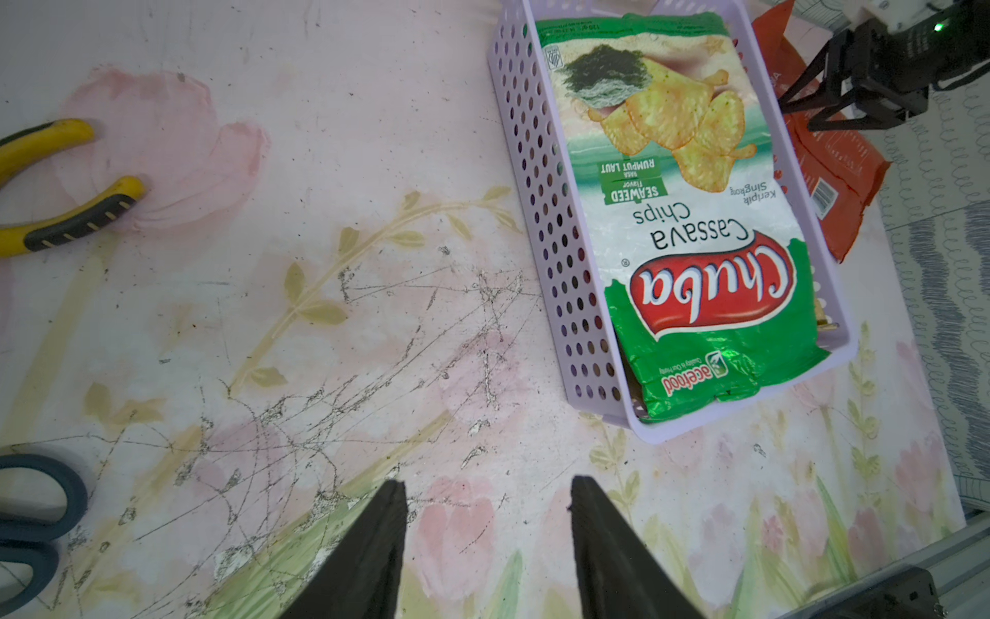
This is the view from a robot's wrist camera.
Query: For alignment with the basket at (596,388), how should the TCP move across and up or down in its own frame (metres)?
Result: Shift 0.075 m right and 0.072 m down.
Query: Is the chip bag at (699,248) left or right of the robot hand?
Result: From what I can see, right.
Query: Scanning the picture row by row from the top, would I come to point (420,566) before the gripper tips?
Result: No.
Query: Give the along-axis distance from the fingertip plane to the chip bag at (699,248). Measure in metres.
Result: About 0.177 m, forward only.
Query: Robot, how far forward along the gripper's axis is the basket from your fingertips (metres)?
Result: 0.129 m forward.
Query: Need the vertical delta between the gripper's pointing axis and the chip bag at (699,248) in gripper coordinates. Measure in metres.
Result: Target offset 0.007 m up.
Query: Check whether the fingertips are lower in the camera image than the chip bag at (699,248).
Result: Yes.
